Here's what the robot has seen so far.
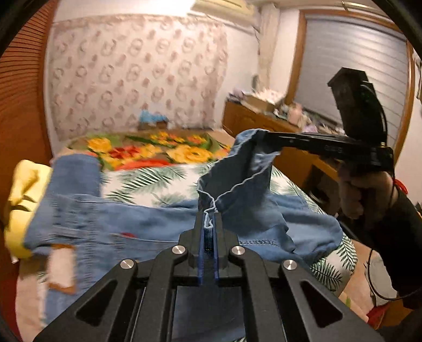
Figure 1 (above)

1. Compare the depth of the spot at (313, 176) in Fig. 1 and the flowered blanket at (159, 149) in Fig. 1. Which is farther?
the spot at (313, 176) in Fig. 1
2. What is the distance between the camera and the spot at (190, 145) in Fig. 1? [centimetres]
111.8 cm
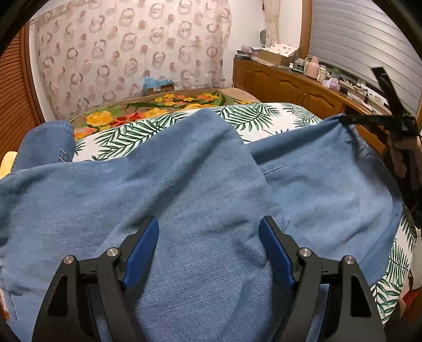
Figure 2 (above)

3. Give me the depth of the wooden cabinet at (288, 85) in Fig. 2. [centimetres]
117.0 cm
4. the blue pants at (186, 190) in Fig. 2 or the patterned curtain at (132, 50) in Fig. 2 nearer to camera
the blue pants
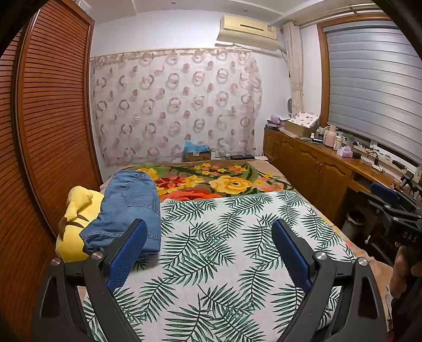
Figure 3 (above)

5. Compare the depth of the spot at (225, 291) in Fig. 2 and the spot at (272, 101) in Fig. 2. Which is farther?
the spot at (272, 101) in Fig. 2
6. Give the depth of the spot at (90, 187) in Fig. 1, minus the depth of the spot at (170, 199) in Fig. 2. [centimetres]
13.8 cm
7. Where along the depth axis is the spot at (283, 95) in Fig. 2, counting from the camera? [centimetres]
126.9 cm
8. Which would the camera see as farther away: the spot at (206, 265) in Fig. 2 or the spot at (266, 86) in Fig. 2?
the spot at (266, 86) in Fig. 2
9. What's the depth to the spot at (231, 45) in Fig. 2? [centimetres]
152.2 cm
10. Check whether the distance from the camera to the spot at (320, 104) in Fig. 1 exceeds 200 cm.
no
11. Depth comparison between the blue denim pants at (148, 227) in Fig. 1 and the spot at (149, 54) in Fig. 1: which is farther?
the spot at (149, 54) in Fig. 1
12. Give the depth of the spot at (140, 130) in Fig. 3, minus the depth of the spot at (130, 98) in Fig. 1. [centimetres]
28.6 cm
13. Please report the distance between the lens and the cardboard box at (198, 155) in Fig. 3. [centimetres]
182.2 cm
